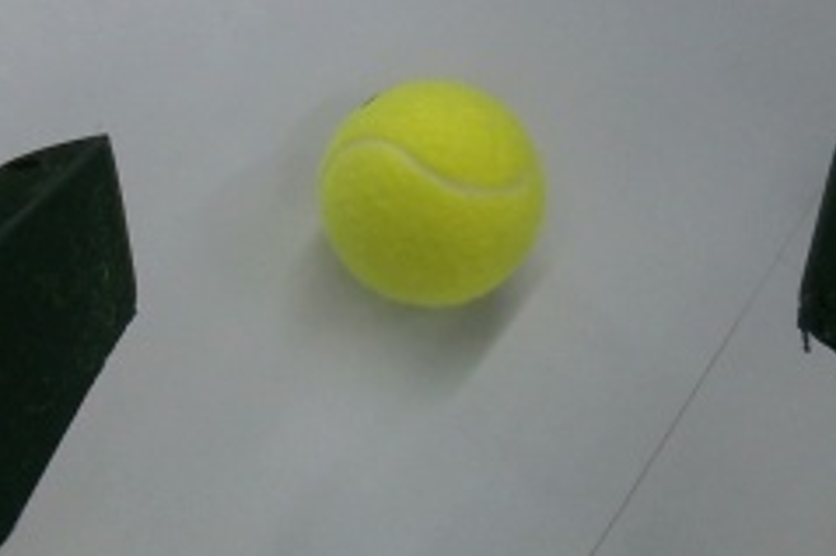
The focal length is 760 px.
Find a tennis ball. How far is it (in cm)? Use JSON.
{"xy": [431, 169], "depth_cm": 19.9}
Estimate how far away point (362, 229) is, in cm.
20.6
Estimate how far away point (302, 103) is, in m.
0.274
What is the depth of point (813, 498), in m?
0.238
